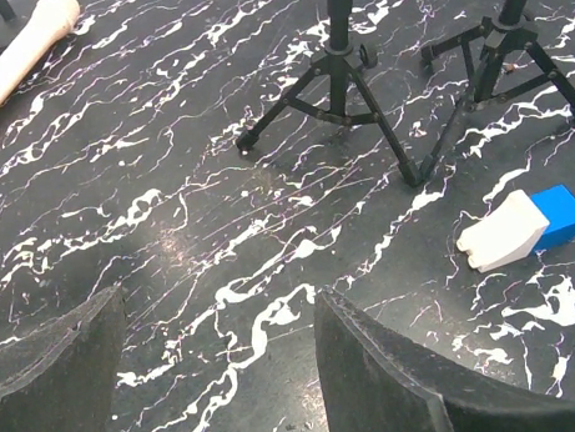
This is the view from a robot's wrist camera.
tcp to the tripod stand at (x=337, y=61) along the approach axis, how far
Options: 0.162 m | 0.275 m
0.275 m
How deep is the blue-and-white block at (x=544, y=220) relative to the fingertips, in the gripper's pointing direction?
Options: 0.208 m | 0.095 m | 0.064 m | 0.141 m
0.141 m
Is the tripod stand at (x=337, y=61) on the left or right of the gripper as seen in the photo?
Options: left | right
right
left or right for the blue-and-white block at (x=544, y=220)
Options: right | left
right
